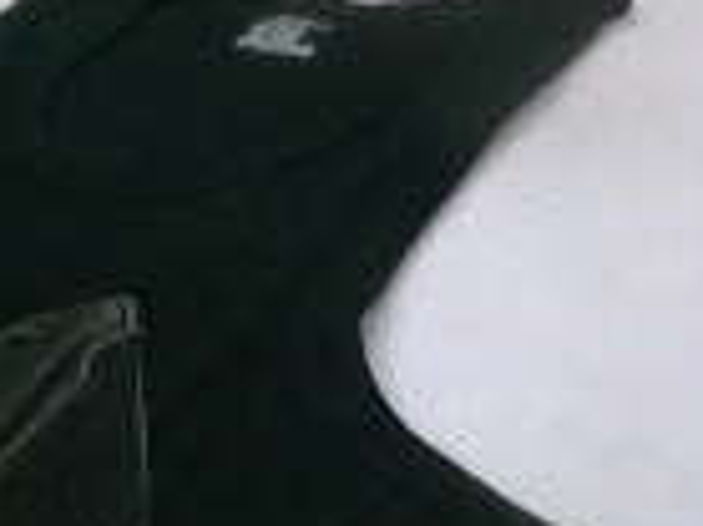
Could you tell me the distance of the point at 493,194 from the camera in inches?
11.84

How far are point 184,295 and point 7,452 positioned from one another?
0.645 ft

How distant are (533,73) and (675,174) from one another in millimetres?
66

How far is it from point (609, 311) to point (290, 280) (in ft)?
0.254

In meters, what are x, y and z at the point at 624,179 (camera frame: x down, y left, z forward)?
(-0.023, -0.076, 0.301)

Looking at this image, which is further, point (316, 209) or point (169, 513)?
point (316, 209)

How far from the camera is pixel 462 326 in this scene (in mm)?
256

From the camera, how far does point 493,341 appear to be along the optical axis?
251 millimetres

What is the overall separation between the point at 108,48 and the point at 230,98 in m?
0.063

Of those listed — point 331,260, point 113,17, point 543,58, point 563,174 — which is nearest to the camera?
point 331,260

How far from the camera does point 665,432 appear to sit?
22.1 cm

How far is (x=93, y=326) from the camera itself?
0.310 ft

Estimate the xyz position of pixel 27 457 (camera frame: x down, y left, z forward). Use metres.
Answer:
(0.013, 0.022, 0.077)

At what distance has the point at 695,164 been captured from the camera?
30.5 cm

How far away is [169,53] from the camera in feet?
1.266

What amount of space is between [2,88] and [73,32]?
0.043 m

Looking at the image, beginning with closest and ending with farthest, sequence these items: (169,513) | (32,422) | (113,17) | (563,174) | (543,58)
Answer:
(32,422), (169,513), (563,174), (543,58), (113,17)

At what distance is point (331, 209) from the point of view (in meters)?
0.297

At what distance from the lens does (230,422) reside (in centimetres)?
23.4

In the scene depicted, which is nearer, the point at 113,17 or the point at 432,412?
the point at 432,412

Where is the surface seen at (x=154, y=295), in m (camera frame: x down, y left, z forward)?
(0.008, 0.047, 0.273)

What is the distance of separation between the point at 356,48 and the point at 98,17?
3.94 inches

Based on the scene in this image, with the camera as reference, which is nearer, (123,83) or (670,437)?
(670,437)
